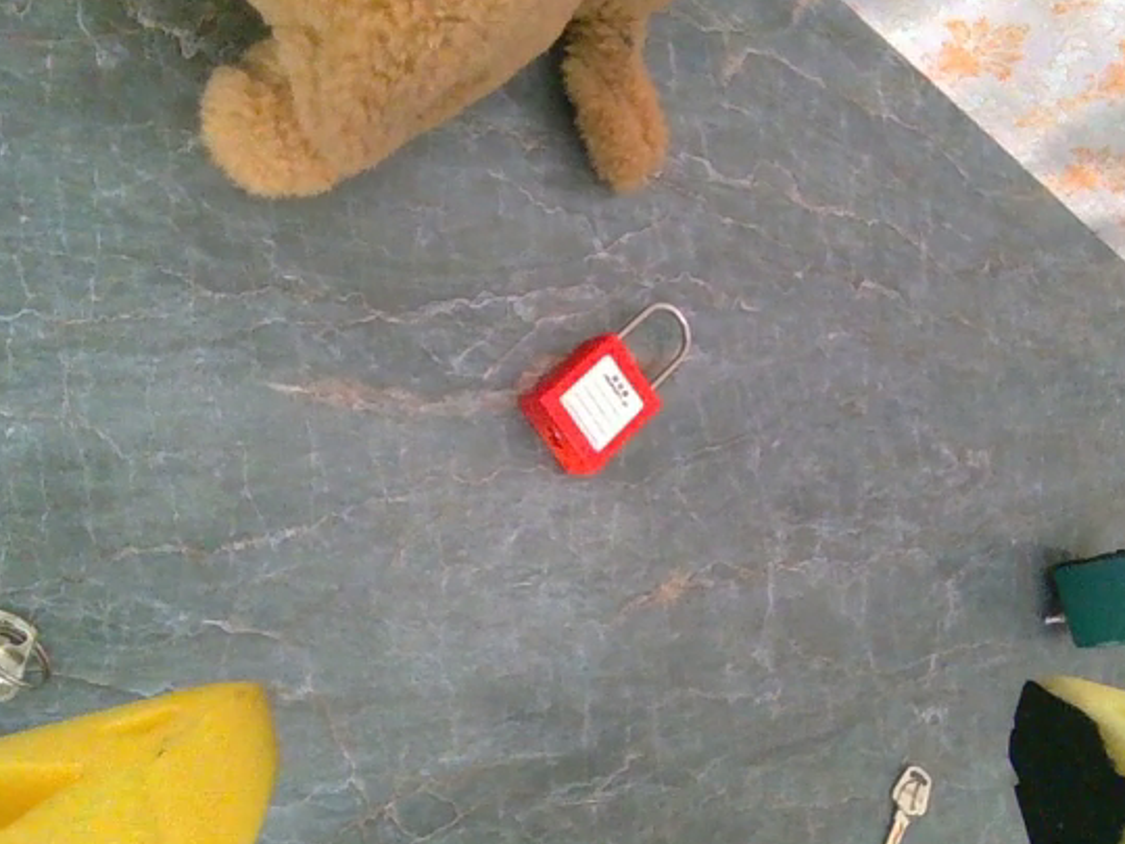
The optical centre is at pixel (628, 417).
What are the camera-frame x, y, z coordinates of the red padlock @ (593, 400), in millimeters? The axes are x forward, y right, z down. -> (324, -14, -7)
Identify the brown teddy bear and give its position relative to the camera as x, y, z in millimeters, using the axes x forward, y right, z down. -> (194, -54, -95)
Roughly where is the thin metal key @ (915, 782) relative to the camera, in millimeters? Use x forward, y right, z down for the axes and give x, y, z. -> (451, 159, 202)
